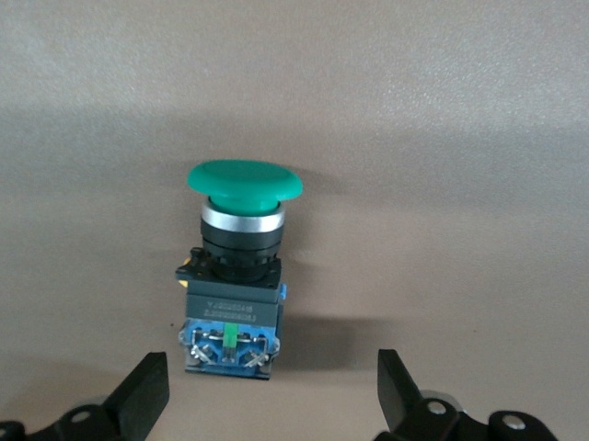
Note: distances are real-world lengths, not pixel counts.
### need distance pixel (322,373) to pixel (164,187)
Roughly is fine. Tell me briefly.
Just about 110 millimeters.

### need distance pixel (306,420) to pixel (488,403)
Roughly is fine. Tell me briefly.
Just about 89 millimeters.

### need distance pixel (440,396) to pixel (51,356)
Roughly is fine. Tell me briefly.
Just about 184 millimeters.

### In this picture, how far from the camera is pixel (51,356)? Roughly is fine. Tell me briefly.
About 163 millimeters from the camera.

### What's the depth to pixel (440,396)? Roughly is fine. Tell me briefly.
171 millimeters or so.

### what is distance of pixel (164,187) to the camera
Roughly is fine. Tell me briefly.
I'd say 141 millimeters.

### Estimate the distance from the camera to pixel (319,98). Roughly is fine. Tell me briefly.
Around 132 millimeters.

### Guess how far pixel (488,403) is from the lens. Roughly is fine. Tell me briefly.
Approximately 173 millimeters.

